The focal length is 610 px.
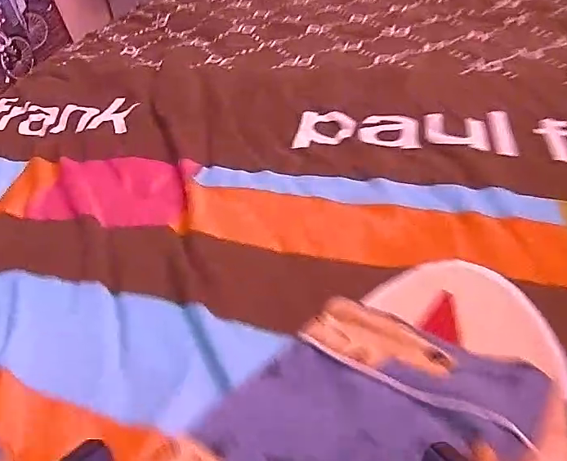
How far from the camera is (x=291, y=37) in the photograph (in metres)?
0.709

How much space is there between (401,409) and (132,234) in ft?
0.754

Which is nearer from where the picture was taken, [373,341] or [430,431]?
[430,431]

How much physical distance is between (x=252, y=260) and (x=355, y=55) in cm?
35.0

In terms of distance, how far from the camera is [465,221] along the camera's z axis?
36.1cm

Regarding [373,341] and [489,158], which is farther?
[489,158]

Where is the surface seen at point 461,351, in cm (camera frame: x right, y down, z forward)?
(8.3, 5.5, 27.2)

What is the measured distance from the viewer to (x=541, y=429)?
23.2cm

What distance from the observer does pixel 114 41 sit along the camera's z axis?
2.575 feet

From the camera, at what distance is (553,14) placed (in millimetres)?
674

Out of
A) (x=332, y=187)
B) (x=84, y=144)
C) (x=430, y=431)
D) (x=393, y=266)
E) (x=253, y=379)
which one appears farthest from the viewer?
(x=84, y=144)

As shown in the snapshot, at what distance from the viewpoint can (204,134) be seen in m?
0.516

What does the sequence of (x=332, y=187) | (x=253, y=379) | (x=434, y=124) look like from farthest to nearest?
1. (x=434, y=124)
2. (x=332, y=187)
3. (x=253, y=379)

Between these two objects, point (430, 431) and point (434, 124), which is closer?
point (430, 431)

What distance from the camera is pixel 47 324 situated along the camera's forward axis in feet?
1.111

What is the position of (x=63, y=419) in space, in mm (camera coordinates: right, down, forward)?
(-108, 91, 275)

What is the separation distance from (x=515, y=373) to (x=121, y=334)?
0.205 metres

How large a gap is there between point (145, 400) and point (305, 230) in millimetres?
150

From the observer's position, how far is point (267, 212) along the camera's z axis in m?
0.401

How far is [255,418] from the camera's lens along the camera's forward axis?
0.259 m

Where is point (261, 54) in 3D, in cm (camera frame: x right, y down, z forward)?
(-2.4, -19.8, 66.8)

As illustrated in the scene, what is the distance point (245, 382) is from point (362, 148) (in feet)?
0.758

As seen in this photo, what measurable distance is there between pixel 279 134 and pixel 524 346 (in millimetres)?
282
